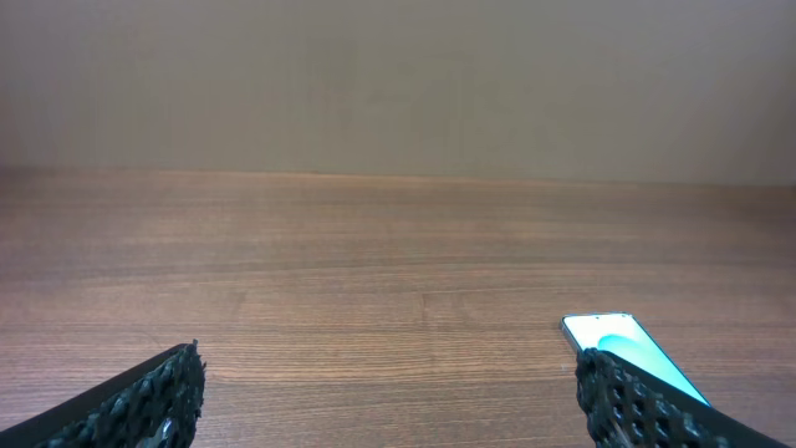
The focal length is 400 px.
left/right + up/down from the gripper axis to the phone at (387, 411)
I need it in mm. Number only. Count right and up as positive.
-8, -167
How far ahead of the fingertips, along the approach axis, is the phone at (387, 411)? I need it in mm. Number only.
123
